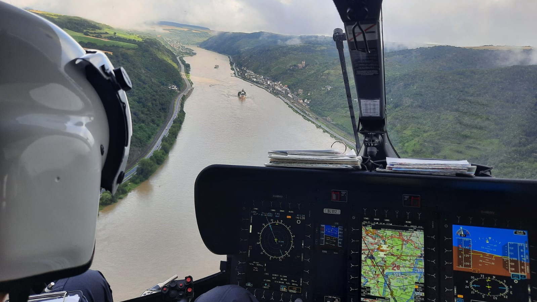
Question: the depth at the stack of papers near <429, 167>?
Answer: Approximately 111.9 centimeters

